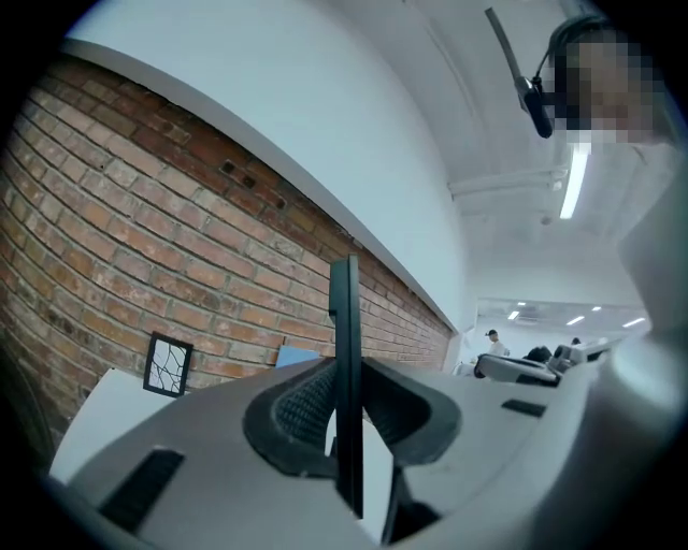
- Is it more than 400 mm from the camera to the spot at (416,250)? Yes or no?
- Yes
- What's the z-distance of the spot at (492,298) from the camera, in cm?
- Approximately 208.0 cm
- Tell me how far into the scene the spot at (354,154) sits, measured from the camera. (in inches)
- Approximately 19.8 in
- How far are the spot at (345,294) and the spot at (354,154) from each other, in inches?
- Approximately 23.4 in
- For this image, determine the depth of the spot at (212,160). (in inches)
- Approximately 12.6 in
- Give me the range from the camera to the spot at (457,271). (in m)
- Approximately 1.713 m
